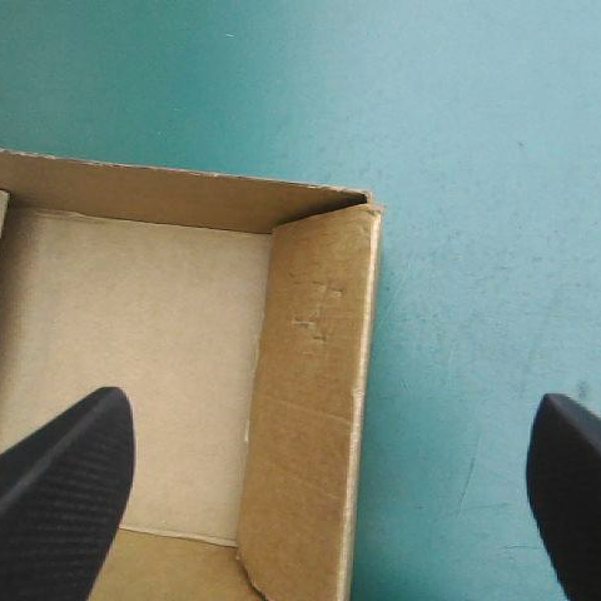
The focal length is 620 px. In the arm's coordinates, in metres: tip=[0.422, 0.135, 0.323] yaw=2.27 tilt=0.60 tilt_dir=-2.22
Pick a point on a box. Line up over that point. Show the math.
Box: pixel (128, 326)
Where the gripper would land: (386, 420)
Gap right in the image ≈ -0.153 m
Gap up in the image ≈ 0.053 m
Image right, in the arm's axes = (cos(yaw), sin(yaw)) = (cos(2.27), sin(2.27)) = (-0.644, 0.765)
Image up, in the arm's axes = (-sin(yaw), cos(yaw)) = (-0.765, -0.644)
Move = gap right × image right + gap up × image up = -0.153 × (-0.644, 0.765) + 0.053 × (-0.765, -0.644) = (0.058, -0.151) m
Target = tip + move = (0.422, 0.135) + (0.058, -0.151) = (0.480, -0.016) m
Length of the move = √(0.058² + (-0.151)²) = 0.162 m
Already lined up (within 0.02 m)? 0.162 ≥ 0.02, so no
